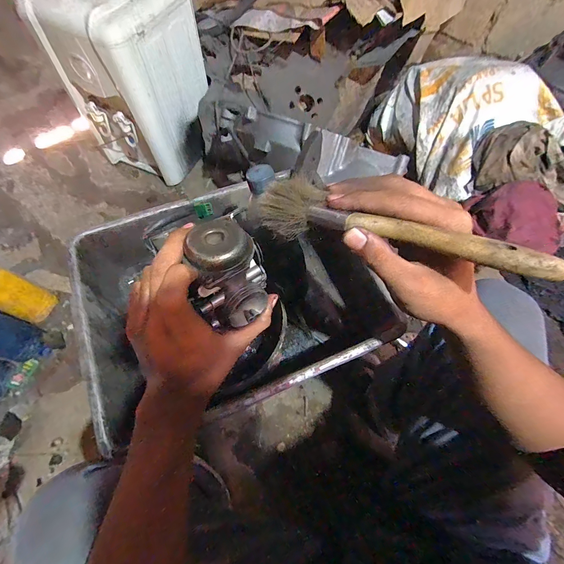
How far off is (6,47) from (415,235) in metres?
2.062

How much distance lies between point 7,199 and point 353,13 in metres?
1.215

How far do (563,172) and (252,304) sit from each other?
95.8cm

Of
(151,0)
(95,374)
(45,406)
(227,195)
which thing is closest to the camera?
(95,374)

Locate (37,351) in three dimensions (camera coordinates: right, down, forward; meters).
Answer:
(-0.648, 0.186, 0.810)

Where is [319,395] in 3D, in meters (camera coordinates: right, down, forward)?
(0.100, 0.300, 0.804)

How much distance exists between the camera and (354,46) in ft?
3.094

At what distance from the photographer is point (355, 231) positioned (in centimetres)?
21.1

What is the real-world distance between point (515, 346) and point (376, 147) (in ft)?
3.046

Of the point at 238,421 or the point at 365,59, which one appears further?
the point at 365,59

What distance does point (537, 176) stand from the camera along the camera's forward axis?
0.758 metres

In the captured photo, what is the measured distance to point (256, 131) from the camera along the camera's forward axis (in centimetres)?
64.3

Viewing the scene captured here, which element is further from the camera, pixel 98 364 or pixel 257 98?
pixel 257 98

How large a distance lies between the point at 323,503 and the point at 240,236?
70.5 centimetres

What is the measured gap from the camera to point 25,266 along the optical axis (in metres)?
0.924

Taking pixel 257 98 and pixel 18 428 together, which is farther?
pixel 257 98

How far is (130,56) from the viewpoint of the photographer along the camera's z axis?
70.6cm

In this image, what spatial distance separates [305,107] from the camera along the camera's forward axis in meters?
1.005

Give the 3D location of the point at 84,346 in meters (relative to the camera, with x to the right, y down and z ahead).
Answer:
(-0.228, 0.075, 0.352)

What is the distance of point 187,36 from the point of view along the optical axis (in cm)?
84.1

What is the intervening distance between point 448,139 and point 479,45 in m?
0.558

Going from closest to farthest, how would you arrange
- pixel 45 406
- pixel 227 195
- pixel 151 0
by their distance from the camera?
pixel 227 195 → pixel 151 0 → pixel 45 406

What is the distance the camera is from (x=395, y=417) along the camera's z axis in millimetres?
734
